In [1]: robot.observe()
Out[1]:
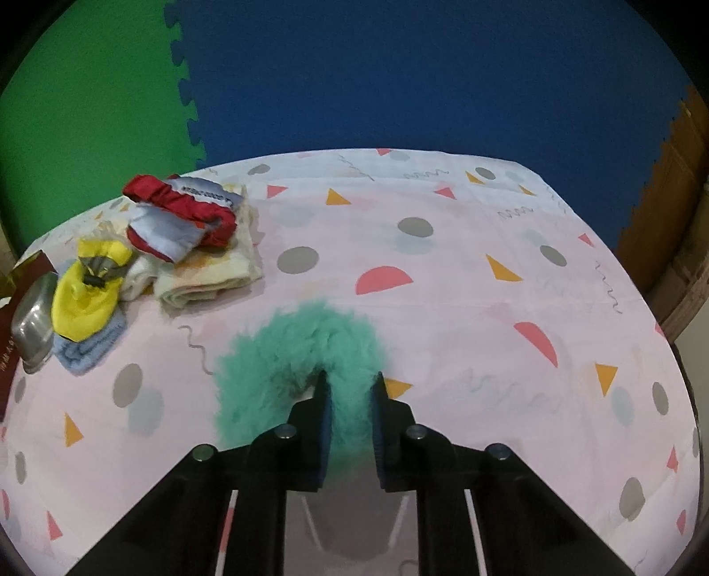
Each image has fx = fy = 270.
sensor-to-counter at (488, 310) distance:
6.4 inches
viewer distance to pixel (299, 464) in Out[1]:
2.7 inches
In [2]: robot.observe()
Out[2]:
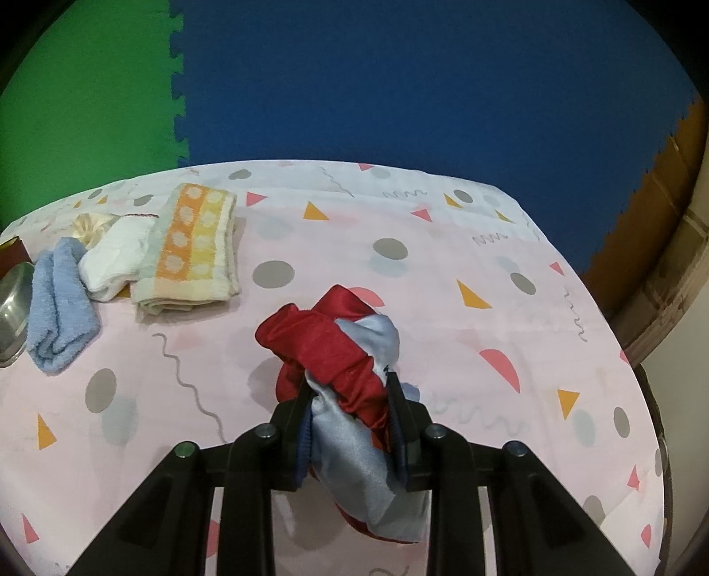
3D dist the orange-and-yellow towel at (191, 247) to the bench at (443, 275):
7.8 inches
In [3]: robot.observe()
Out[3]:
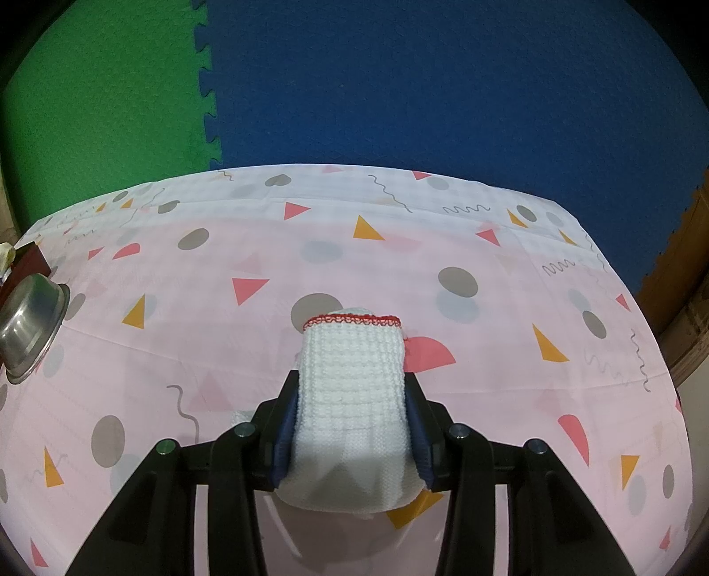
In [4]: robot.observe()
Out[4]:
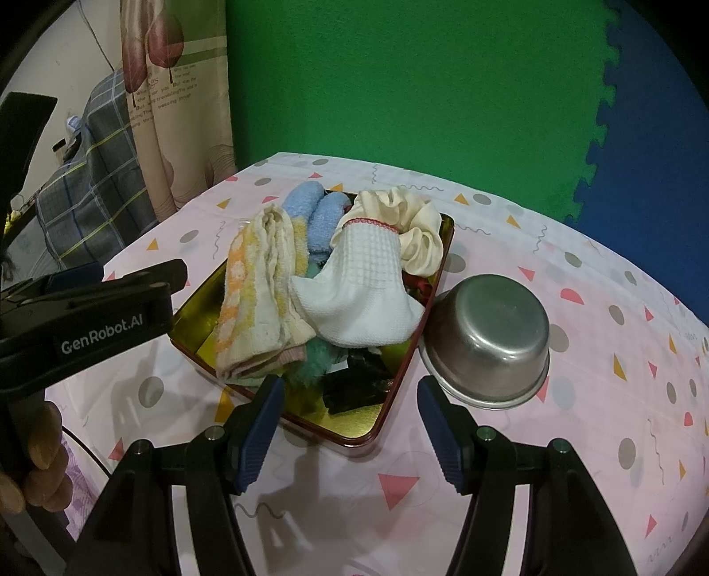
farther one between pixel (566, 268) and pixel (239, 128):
Pixel (239, 128)
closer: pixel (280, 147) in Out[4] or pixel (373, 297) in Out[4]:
Pixel (373, 297) in Out[4]
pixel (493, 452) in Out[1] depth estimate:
2.5 inches
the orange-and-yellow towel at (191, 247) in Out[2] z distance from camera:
6.5 inches
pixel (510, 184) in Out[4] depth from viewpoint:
14.3 inches
